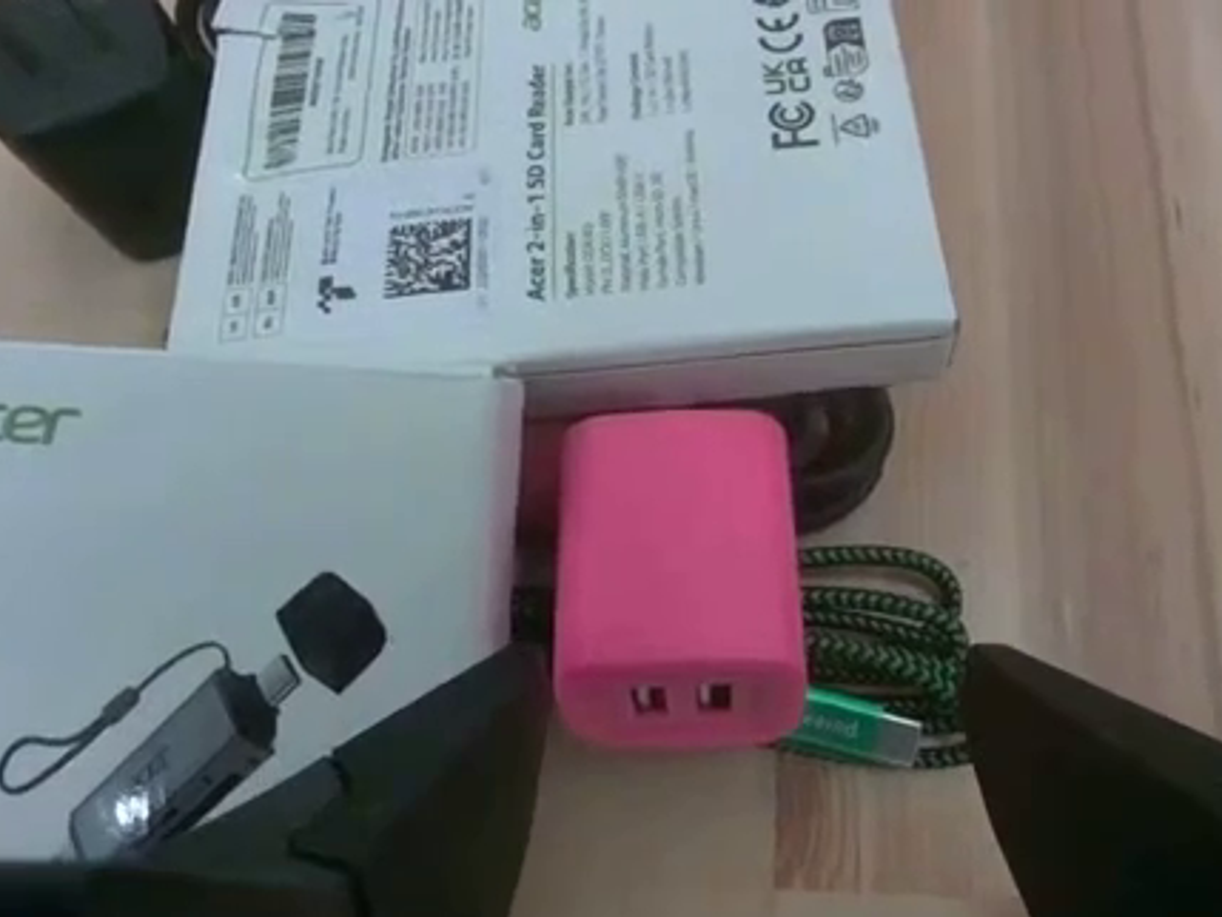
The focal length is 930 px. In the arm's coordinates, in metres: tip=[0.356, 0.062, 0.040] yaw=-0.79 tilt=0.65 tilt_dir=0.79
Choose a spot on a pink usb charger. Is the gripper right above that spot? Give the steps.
Pink usb charger: at (673, 616)
Going straight down, the gripper lands at: (760, 684)
Error right in the picture ~ -0.011 m
Error up in the picture ~ 0.008 m
Picture right, in the arm's axes = (cos(yaw), sin(yaw)) = (cos(-0.79), sin(-0.79)) = (0.704, -0.710)
Picture up, in the arm's axes = (-sin(yaw), cos(yaw)) = (0.710, 0.704)
Move = error right * picture right + error up * picture up = -0.011 * (0.704, -0.710) + 0.008 * (0.710, 0.704) = (-0.002, 0.013) m
Goal = tip + move = (0.356, 0.062) + (-0.002, 0.013) = (0.354, 0.075) m
Distance to move = sqrt((-0.002)**2 + 0.013**2) = 0.013 m
Lined up (within 0.02 m)? 0.013 < 0.02, so yes
